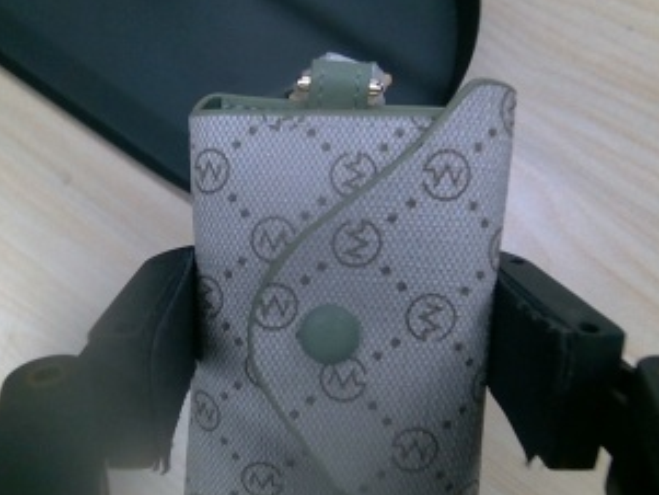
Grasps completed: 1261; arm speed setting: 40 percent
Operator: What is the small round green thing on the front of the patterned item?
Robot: a snap button
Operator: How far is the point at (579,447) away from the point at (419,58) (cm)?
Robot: about 17.1 cm
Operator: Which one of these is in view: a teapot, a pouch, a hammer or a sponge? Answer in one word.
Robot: pouch
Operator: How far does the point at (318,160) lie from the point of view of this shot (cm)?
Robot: about 7.7 cm
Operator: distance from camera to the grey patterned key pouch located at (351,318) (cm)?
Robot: about 7.9 cm
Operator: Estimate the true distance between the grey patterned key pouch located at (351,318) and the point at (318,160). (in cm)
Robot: about 2.6 cm
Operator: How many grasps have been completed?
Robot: 1261 grasps
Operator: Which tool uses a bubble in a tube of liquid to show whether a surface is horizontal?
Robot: a spirit level
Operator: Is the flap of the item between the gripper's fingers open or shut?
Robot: shut
